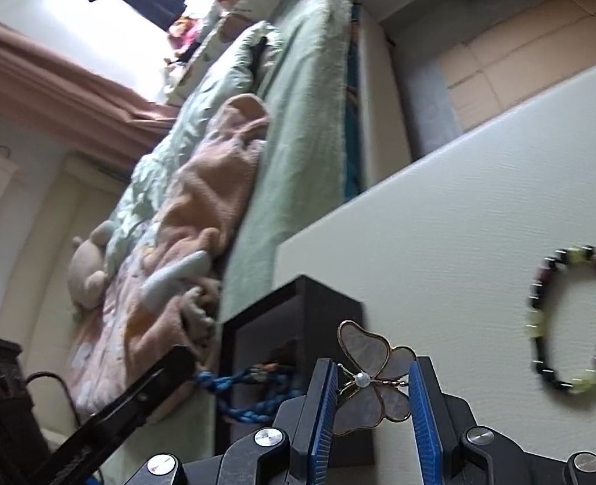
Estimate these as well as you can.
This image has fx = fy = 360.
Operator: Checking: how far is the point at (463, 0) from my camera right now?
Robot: 116.9 centimetres.
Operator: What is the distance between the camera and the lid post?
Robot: Not visible.
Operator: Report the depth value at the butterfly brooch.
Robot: 11.7 centimetres.
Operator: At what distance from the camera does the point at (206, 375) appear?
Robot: 26.3 centimetres.
